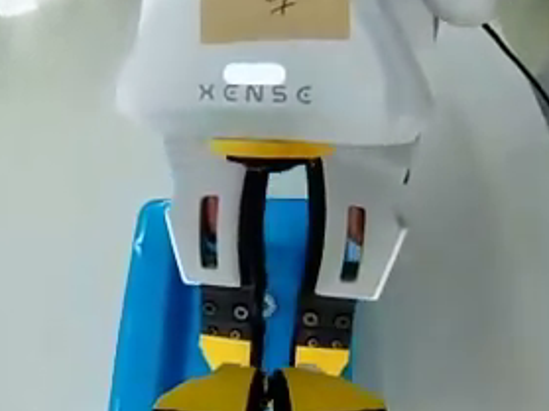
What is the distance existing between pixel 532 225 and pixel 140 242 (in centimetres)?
27.8

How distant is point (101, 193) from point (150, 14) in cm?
27.0

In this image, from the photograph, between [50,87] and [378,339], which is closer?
[378,339]

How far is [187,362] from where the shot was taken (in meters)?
0.242

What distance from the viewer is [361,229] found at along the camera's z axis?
0.461ft

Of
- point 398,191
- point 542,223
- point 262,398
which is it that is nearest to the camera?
point 262,398

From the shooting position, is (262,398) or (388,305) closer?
(262,398)

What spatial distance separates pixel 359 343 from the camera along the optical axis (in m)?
0.246

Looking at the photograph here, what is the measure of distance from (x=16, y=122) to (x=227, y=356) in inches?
13.67

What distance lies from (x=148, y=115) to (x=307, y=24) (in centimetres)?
3.2

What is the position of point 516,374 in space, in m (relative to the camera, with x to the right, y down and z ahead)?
(0.159, 0.114, 0.224)

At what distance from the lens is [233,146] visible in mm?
79

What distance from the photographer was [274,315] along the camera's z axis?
0.838 ft

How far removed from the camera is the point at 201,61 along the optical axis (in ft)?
0.213

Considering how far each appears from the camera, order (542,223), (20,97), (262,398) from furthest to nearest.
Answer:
(20,97) > (542,223) > (262,398)

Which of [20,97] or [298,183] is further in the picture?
[20,97]

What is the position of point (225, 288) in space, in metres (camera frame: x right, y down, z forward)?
(-0.018, 0.030, 0.150)

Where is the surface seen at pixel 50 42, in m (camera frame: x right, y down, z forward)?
(-0.272, -0.195, 0.423)

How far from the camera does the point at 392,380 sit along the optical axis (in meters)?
0.233

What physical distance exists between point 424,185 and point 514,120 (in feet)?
0.404

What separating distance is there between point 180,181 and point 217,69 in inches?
3.27

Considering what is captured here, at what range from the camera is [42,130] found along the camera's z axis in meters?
0.350

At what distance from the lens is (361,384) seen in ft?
0.767
